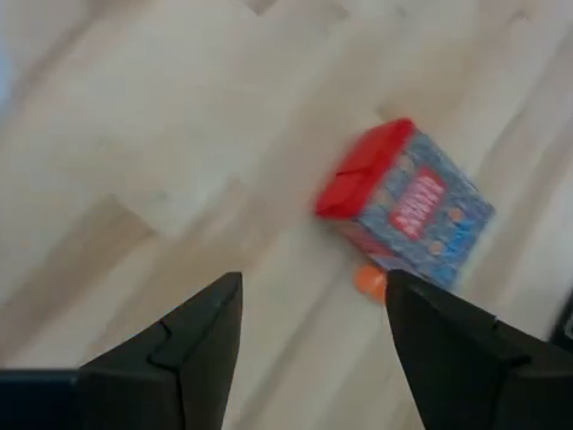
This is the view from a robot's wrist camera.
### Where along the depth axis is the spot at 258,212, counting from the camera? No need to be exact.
The camera is 22 cm from the spot at 258,212.

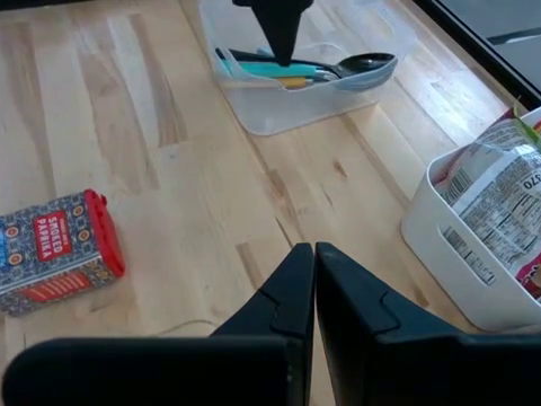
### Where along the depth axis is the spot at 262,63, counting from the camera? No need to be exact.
The camera is 41 cm from the spot at 262,63.

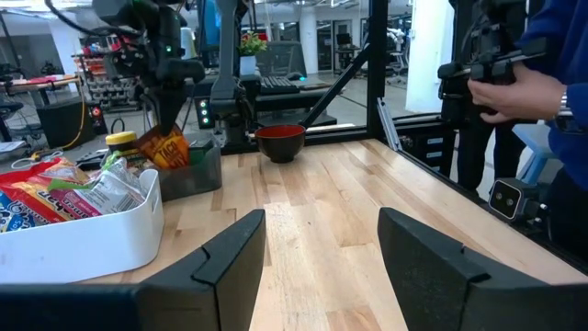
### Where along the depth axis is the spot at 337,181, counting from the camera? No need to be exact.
The camera is 56 cm from the spot at 337,181.

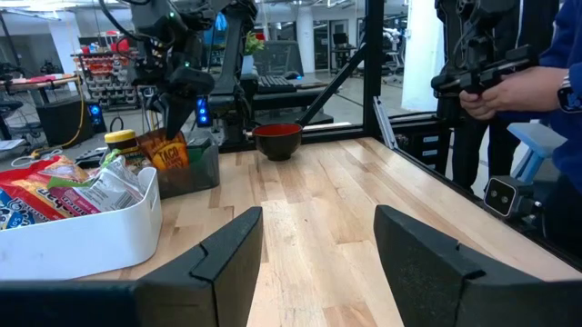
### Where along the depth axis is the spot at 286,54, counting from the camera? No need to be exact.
The camera is 197 cm from the spot at 286,54.

